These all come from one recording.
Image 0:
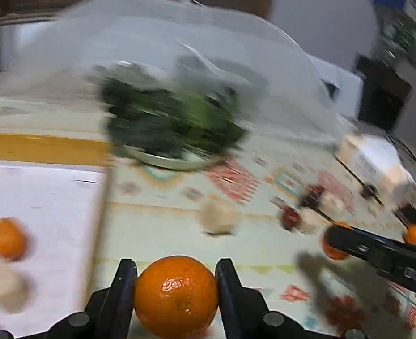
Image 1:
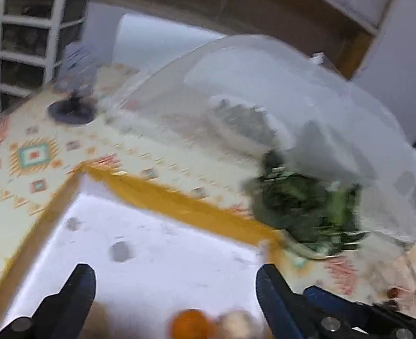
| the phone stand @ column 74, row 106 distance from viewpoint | 41 centimeters |
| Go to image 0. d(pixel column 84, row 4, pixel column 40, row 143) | 33 centimeters |
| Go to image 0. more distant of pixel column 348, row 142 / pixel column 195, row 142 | pixel column 348, row 142 |
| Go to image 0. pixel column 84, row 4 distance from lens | 42 centimeters |
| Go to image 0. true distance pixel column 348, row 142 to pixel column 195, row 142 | 31 centimeters |
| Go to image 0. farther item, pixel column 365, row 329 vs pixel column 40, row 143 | pixel column 40, row 143 |
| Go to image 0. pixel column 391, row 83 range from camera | 135 centimeters |
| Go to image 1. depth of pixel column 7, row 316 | 15 centimeters |
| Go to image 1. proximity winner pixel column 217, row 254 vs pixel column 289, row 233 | pixel column 217, row 254 |
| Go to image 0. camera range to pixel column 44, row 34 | 39 centimeters |
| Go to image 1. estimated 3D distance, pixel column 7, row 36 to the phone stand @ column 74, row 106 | 117 centimeters |
